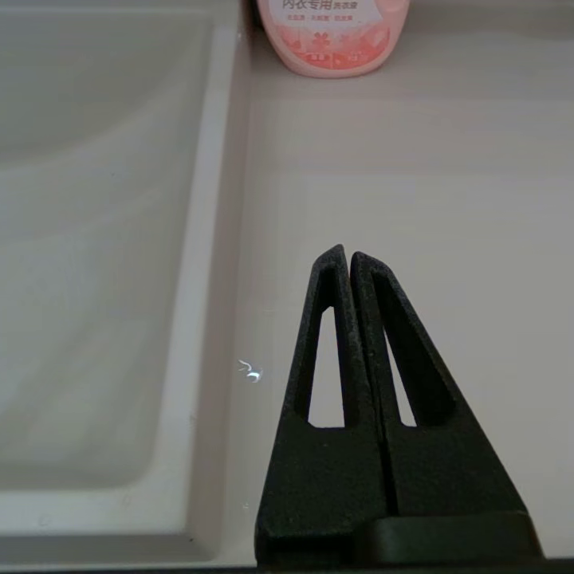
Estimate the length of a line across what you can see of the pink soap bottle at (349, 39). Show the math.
True span ≈ 9.5 cm
Edges: (268, 39), (398, 39)
Span in the image = 398 - 268 = 130 px
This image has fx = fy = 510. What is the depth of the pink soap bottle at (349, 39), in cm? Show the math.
Depth = focal length × true span / span in the image = 510 × 9.5 / 130 = 37.3 cm
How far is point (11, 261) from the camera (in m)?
0.366
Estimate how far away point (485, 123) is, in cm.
37.3
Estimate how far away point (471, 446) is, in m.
0.077
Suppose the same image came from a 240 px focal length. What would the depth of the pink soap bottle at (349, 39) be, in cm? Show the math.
Depth = focal length × true span / span in the image = 240 × 9.5 / 130 = 17.5 cm
